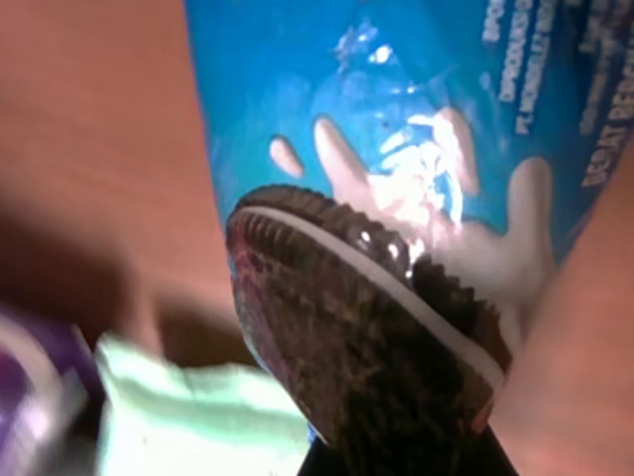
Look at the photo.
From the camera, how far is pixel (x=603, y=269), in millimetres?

Roughly 144 mm from the viewpoint.

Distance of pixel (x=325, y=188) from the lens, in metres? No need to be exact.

That's 0.07 m.

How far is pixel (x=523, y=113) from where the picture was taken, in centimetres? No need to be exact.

Approximately 6 cm.

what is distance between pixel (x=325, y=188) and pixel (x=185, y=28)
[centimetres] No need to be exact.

They're about 12 cm apart.

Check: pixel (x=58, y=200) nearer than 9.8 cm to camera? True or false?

false

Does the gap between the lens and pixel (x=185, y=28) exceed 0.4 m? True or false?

false

